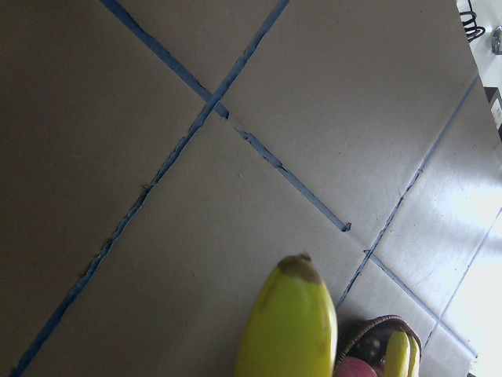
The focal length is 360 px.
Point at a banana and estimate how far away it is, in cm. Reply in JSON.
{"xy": [398, 347], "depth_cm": 58.6}
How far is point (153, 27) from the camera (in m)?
0.33
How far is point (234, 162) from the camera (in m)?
0.41
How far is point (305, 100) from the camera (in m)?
0.45
